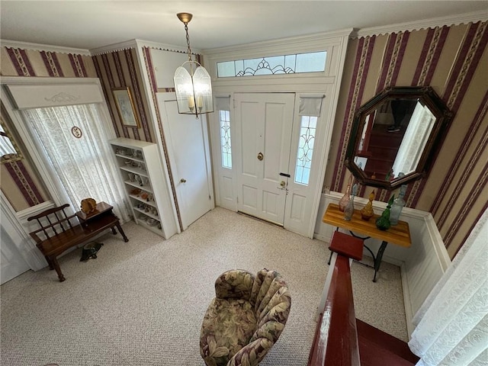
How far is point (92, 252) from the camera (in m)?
2.66
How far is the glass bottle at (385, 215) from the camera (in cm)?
208.6
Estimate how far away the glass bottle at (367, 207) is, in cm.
223.6
